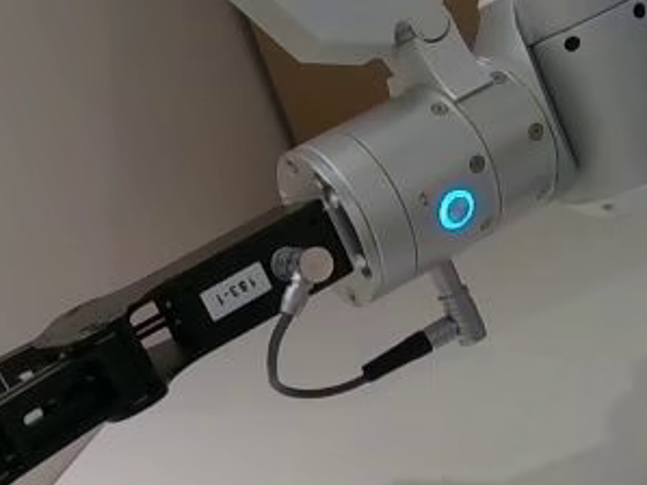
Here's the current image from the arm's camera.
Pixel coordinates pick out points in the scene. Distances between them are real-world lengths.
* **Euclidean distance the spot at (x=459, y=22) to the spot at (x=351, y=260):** 58 centimetres.
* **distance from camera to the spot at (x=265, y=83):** 98 centimetres.
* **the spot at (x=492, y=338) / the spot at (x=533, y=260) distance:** 12 centimetres.
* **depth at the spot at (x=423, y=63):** 28 centimetres.
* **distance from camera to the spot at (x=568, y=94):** 29 centimetres.
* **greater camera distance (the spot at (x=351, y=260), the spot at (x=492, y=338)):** The spot at (x=492, y=338).
